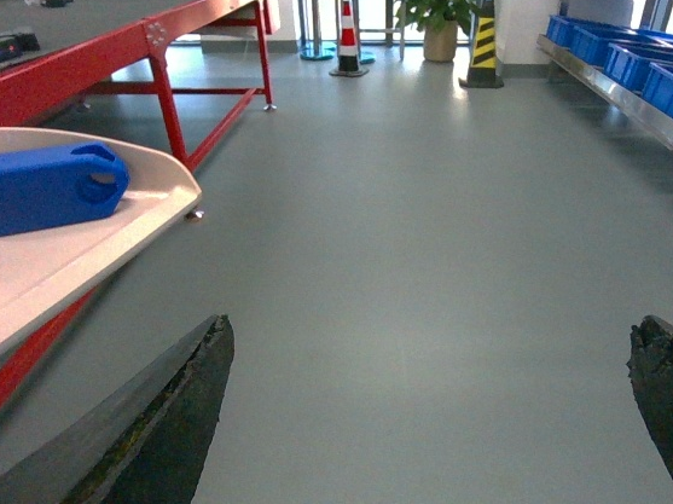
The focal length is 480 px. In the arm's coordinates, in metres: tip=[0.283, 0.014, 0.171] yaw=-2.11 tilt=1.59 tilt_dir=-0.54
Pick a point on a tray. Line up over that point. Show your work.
Tray: pixel (44, 268)
Going straight down, the gripper lands: below the picture
Error right in the picture ≈ -0.211 m
Error up in the picture ≈ 0.150 m
Picture right, in the arm's axes = (cos(yaw), sin(yaw)) = (cos(-2.11), sin(-2.11)) = (-0.513, -0.858)
Picture up, in the arm's axes = (-sin(yaw), cos(yaw)) = (0.858, -0.513)
Move = error right × picture right + error up × picture up = -0.211 × (-0.513, -0.858) + 0.150 × (0.858, -0.513) = (0.237, 0.104) m
Goal = tip + move = (0.283, 0.014) + (0.237, 0.104) = (0.520, 0.118) m
Length of the move = √(0.237² + 0.104²) = 0.259 m
Already lined up (within 0.02 m)? 0.259 ≥ 0.02, so no
